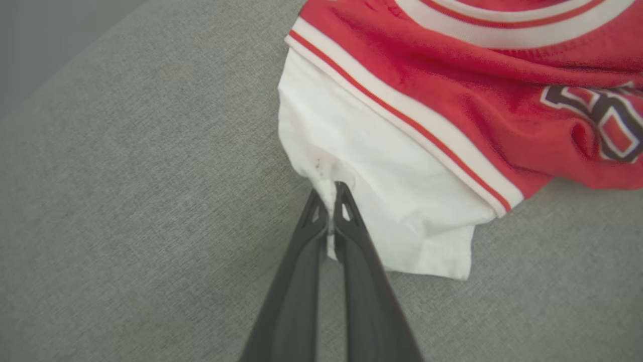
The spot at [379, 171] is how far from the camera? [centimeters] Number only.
13.6
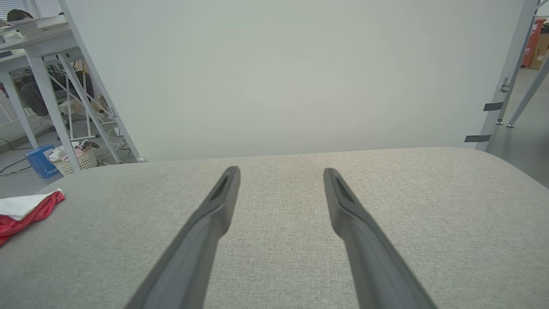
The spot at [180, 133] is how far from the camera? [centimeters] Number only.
76.0
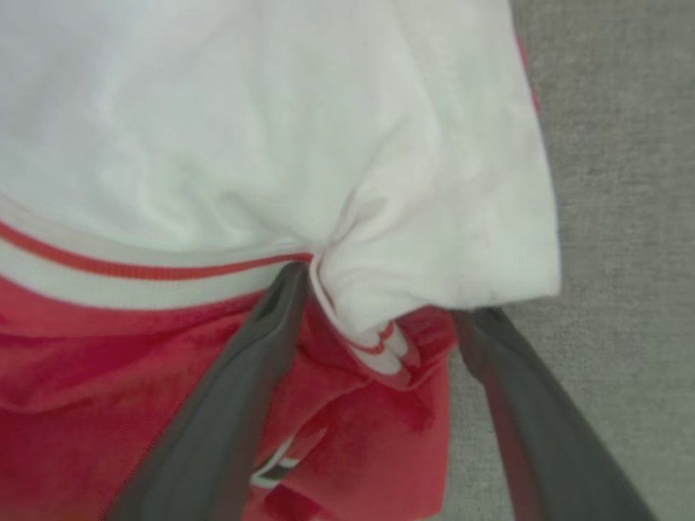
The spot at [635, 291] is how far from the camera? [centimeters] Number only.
8.8
